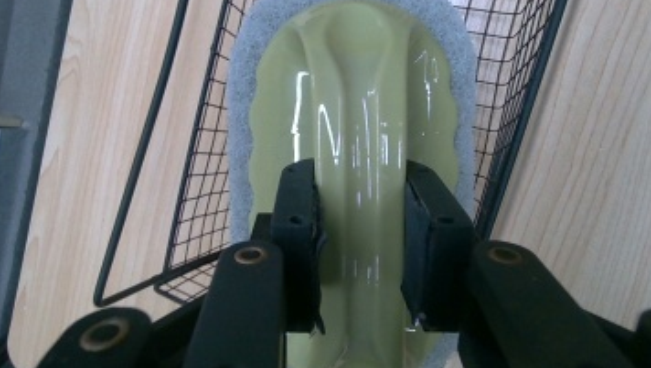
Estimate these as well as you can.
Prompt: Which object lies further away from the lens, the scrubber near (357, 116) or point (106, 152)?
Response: Point (106, 152) is more distant.

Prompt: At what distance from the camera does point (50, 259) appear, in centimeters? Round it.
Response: The depth is 35cm.

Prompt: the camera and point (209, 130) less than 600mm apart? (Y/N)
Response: Y

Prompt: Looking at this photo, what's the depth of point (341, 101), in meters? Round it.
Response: Point (341, 101) sits about 0.09m away.

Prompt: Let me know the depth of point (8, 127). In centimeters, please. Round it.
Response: Approximately 116cm.

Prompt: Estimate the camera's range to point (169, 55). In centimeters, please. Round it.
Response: Close to 15cm.

